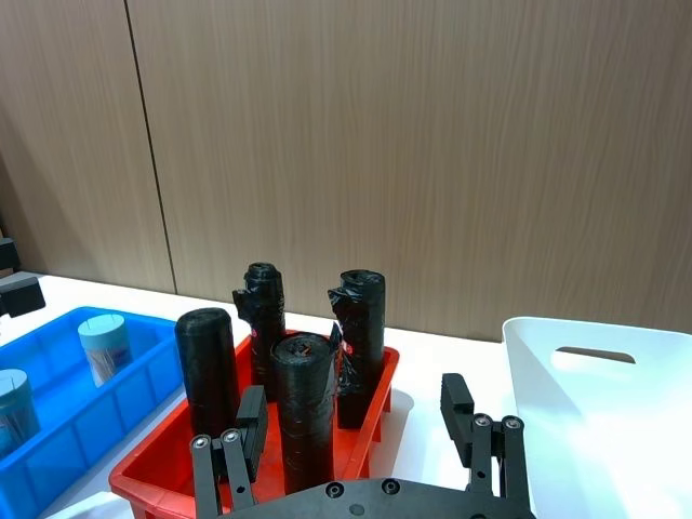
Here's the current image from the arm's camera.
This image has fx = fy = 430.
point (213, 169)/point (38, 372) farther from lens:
Point (213, 169).
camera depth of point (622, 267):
20.6 inches.
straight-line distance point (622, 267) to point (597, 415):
7.4 inches.
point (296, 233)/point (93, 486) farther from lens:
Point (296, 233).
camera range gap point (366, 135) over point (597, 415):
4.5 inches.
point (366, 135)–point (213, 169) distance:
9.7 inches.
